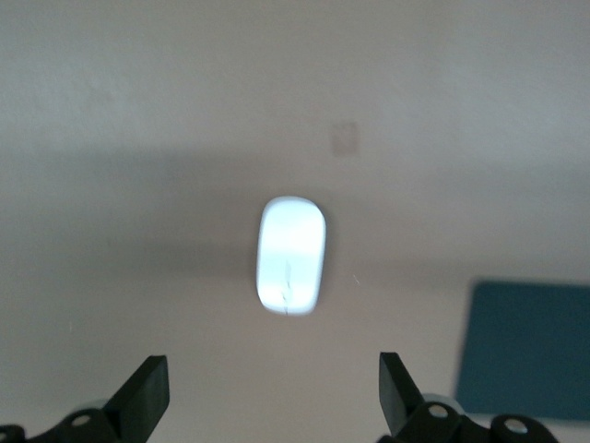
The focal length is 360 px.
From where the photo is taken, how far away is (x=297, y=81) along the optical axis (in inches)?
12.30

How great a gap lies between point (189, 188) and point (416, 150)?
21.4 cm

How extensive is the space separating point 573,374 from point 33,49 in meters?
0.613

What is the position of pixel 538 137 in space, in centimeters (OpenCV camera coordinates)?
(21.5, -7.8, 31.6)

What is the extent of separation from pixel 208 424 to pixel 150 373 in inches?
12.96

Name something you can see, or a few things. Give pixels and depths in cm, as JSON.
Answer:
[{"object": "mouse", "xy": [290, 256], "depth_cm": 34.4}]

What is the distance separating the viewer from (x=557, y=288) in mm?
351

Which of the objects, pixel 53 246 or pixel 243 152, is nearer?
pixel 243 152

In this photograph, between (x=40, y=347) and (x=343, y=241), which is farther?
(x=40, y=347)

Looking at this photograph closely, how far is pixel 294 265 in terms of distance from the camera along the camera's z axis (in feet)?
1.137

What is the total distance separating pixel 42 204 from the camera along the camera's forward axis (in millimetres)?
350

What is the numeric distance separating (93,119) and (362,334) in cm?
33.5

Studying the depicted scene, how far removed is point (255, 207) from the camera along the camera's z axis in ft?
1.124

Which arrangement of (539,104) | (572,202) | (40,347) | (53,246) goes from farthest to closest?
(40,347) > (53,246) > (572,202) > (539,104)

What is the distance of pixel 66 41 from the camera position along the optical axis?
0.311 metres

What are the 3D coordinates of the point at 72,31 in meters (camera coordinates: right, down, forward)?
(-0.197, -0.169, 0.309)

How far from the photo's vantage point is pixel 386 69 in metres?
0.307

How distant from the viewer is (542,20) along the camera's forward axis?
0.960ft
